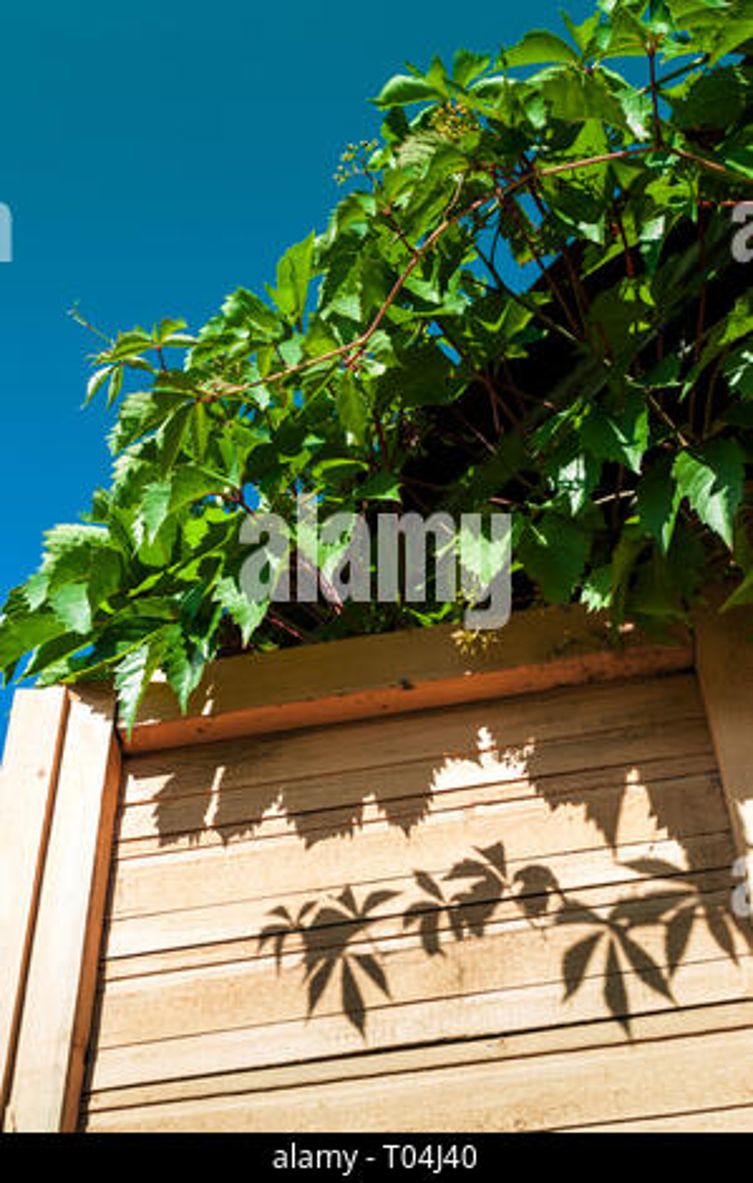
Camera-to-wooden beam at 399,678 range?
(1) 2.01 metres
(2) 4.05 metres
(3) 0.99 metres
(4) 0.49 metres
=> (1) 2.01 metres
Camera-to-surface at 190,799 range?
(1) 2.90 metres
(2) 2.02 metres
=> (2) 2.02 metres
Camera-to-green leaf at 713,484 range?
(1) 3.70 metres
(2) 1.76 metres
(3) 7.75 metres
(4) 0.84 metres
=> (2) 1.76 metres
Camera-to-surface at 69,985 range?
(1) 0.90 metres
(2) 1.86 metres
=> (2) 1.86 metres
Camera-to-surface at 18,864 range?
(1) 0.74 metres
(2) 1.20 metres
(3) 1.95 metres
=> (3) 1.95 metres
